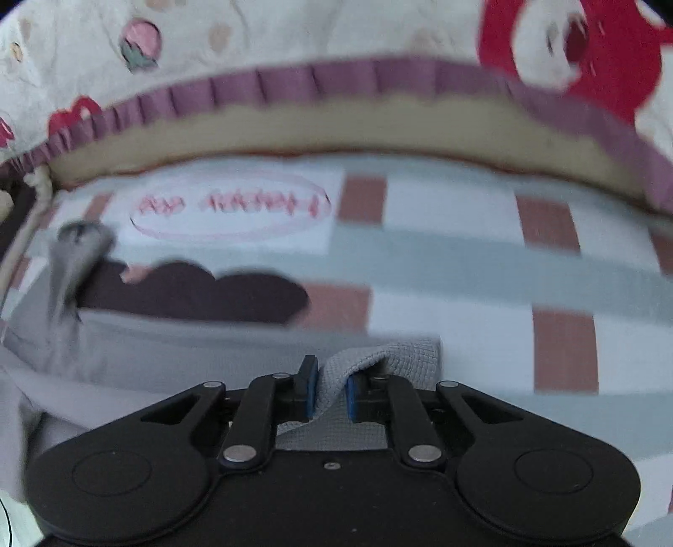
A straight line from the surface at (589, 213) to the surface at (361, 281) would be 27.7 centimeters long.
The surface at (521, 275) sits 23.8 centimeters from the camera.
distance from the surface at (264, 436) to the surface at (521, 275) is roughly 25.5 centimeters
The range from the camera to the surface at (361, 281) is 25.6 centimeters.
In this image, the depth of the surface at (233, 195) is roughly 32.4 centimeters.
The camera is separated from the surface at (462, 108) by 25.2 centimeters.
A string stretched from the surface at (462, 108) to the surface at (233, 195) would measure 25.9 centimeters.
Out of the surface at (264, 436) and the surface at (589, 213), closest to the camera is the surface at (264, 436).
